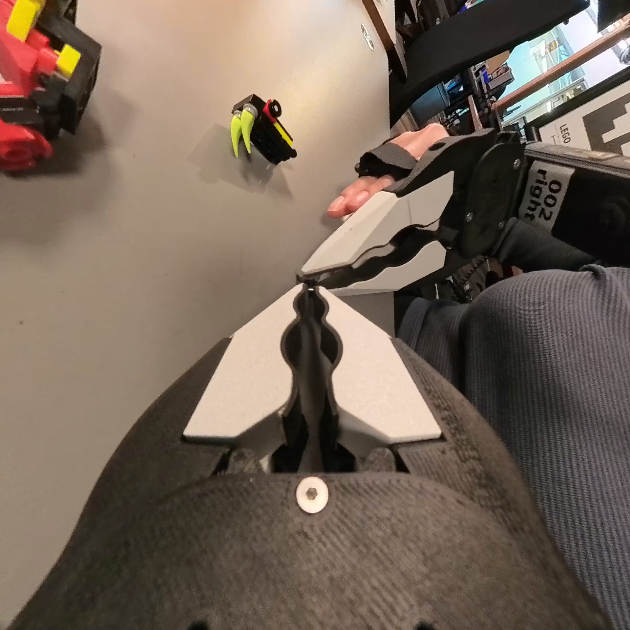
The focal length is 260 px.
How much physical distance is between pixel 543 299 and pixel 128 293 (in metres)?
0.30

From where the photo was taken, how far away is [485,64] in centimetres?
361.8

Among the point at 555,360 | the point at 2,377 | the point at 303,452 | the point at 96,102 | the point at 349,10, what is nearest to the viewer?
the point at 2,377

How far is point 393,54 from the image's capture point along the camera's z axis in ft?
2.40

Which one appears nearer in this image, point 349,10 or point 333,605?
point 333,605

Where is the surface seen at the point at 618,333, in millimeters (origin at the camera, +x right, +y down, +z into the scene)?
(230, 14, 200)

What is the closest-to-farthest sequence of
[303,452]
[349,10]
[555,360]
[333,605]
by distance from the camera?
[333,605]
[303,452]
[555,360]
[349,10]

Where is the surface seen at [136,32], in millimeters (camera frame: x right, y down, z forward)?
(-80, -126, 118)

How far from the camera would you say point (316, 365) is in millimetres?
161

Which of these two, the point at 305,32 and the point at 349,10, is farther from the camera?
the point at 349,10

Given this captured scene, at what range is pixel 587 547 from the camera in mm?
149

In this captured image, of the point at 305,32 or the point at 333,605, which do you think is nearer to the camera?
the point at 333,605

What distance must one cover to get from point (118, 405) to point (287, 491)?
0.225 feet

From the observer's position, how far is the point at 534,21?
715 millimetres

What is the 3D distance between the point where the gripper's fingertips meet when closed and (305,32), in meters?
0.26

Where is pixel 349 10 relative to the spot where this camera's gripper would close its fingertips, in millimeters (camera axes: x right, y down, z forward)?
(47, -396, 205)

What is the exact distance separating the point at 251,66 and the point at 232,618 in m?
0.25

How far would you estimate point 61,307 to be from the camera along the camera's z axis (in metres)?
0.08

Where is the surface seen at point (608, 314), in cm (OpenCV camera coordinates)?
(23.2, 0.0, 20.9)

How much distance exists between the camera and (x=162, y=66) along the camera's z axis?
0.12m

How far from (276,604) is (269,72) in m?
0.26

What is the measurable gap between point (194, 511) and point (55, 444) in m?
0.06

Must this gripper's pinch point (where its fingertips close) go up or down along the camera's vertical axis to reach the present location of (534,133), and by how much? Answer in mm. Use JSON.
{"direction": "up", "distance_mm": 411}

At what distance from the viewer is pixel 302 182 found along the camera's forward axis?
0.19 meters

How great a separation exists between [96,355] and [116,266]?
0.03 metres

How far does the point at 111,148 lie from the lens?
101mm

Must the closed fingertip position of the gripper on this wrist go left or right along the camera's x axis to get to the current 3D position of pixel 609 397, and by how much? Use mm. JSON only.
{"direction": "right", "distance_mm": 200}
